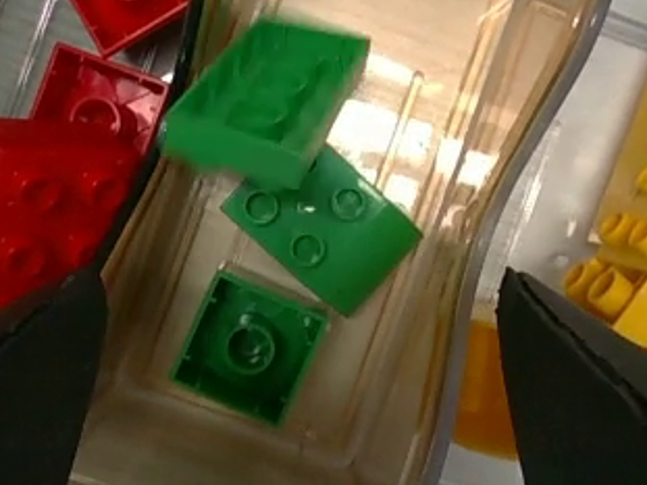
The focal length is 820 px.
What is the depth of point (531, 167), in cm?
23.6
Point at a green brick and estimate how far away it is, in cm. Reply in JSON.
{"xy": [335, 232], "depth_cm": 21.2}
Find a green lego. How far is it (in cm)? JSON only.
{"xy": [252, 344], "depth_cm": 21.2}
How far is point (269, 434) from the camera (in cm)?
23.4
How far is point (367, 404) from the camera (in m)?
0.235
